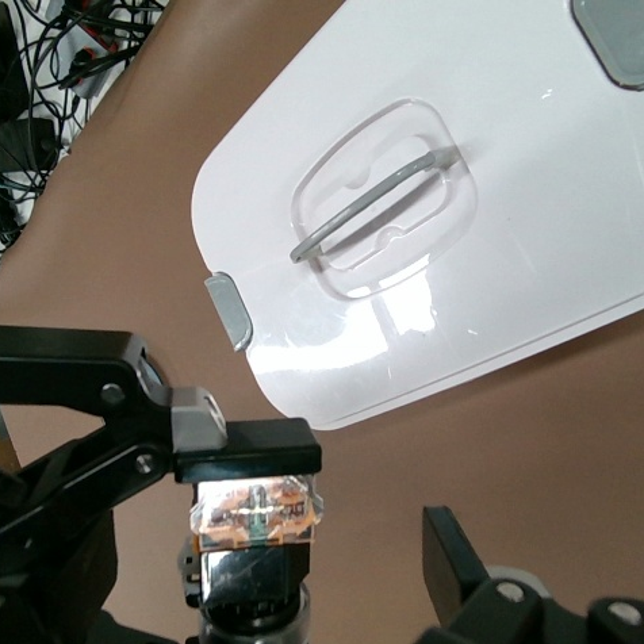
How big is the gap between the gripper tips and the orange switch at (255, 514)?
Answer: approx. 4 centimeters
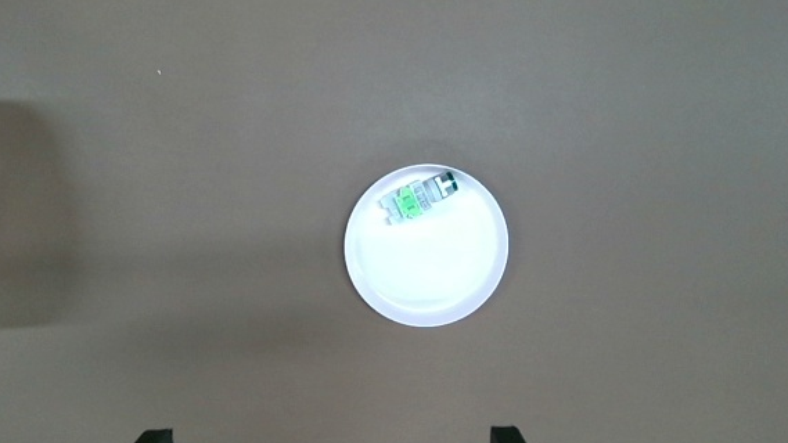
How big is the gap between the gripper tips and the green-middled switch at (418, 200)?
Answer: approx. 44 centimeters
